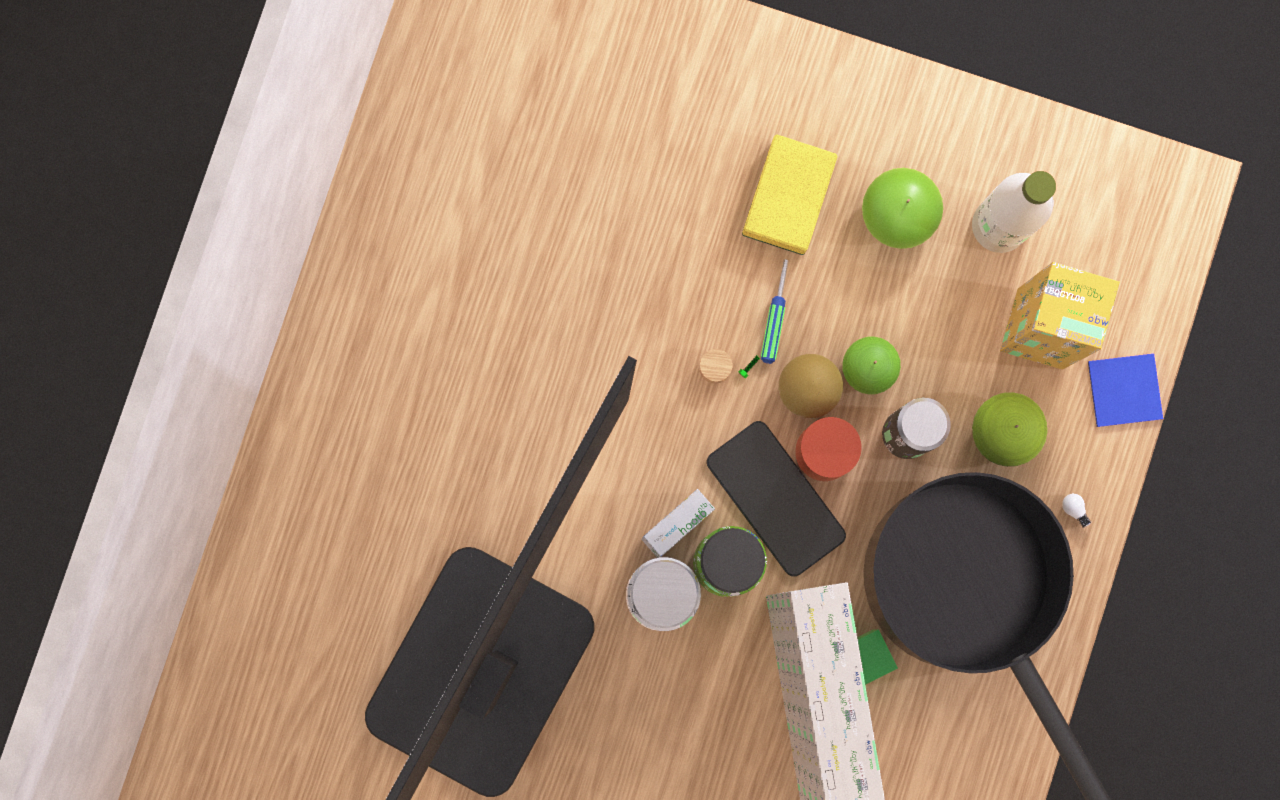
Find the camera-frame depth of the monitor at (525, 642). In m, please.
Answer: 2.55 metres
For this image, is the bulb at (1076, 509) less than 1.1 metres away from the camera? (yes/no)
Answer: no
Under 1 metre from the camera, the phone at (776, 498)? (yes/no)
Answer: no
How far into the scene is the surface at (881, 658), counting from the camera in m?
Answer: 2.52 metres
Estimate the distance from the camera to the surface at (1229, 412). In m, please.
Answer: 3.45 metres
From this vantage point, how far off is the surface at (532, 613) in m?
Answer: 2.55 metres
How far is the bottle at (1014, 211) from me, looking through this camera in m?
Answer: 2.44 metres
